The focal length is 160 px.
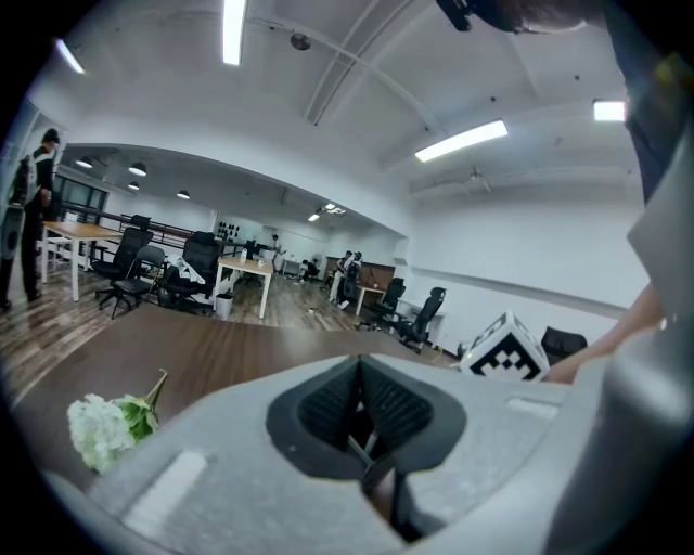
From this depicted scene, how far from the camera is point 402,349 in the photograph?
0.847 meters

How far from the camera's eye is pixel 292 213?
5.043m

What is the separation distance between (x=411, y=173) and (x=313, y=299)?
4.030m

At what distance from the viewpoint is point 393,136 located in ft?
7.793

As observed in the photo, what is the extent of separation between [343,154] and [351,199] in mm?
928

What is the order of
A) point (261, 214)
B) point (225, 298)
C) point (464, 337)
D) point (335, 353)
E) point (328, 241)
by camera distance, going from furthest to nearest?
point (328, 241) > point (261, 214) > point (464, 337) > point (225, 298) > point (335, 353)

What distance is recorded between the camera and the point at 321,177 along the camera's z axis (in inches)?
103.30

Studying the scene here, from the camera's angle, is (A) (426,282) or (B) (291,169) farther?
(A) (426,282)

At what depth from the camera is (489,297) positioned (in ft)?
7.632

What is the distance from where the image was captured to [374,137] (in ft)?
8.267

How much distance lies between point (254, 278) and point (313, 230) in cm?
251.1

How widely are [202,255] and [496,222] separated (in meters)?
4.642

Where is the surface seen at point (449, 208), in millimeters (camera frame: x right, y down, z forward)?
(2052, -1417, 3112)

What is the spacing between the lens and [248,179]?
162.61 inches

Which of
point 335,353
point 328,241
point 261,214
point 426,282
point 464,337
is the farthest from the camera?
point 328,241

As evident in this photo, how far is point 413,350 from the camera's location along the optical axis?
256.6 centimetres

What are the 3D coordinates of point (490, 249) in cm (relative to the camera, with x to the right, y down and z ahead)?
(234.8, -42.1, 233.3)

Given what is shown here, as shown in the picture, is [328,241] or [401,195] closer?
[401,195]

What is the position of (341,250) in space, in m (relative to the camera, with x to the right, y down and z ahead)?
(-0.460, -0.821, 5.694)

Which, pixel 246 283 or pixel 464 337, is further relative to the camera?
pixel 246 283

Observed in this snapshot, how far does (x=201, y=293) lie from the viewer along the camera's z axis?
162.8 cm

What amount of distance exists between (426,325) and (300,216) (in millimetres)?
4937

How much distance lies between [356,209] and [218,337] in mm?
3028
